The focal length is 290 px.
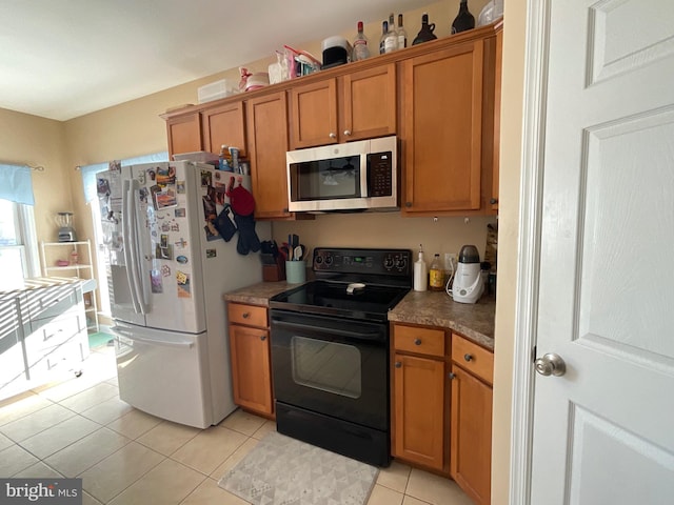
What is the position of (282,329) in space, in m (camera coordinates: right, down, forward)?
(-0.33, 0.46, 1.75)

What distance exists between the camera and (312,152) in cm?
181

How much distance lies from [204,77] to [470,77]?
2329 millimetres

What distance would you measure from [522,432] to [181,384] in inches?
74.7

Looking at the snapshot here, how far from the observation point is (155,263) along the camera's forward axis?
185cm

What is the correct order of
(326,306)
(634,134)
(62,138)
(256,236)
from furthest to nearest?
(62,138) → (256,236) → (326,306) → (634,134)

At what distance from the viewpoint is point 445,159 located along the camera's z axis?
1569 millimetres

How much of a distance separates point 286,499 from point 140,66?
324cm

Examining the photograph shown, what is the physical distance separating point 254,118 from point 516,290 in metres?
1.94

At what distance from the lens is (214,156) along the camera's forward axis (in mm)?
2117

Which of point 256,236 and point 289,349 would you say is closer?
point 289,349

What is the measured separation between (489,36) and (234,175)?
5.42 feet

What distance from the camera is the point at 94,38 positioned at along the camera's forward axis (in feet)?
6.63

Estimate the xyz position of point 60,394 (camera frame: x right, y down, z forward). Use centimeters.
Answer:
(-233, 119, 245)

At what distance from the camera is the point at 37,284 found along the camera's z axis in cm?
259

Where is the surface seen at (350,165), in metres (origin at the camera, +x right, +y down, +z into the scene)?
(0.08, -0.51, 1.72)

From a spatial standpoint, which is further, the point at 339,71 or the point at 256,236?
the point at 256,236

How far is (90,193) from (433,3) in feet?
13.0

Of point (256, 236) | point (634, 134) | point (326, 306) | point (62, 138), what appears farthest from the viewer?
point (62, 138)

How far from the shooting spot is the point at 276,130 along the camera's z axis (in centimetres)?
200

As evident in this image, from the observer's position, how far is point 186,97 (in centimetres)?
276

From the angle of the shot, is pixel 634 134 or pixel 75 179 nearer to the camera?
pixel 634 134

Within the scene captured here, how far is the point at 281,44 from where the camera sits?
2.19 m
